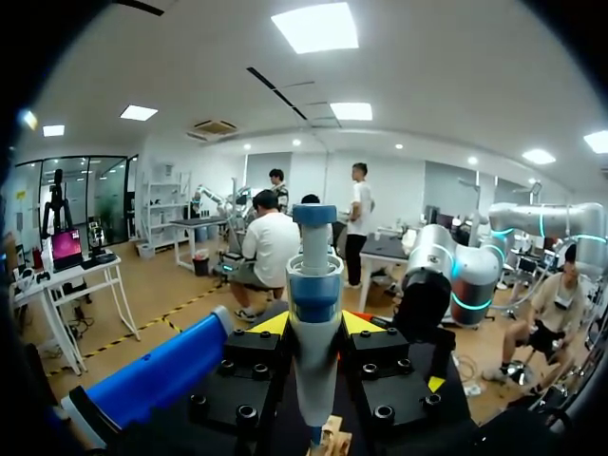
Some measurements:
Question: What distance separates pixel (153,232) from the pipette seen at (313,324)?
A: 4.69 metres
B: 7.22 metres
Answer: A

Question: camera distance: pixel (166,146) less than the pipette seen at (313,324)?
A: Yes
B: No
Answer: B

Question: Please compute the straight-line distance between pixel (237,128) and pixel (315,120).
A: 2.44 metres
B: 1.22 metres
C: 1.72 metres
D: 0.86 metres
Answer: C

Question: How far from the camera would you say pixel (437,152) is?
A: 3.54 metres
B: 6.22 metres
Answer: A

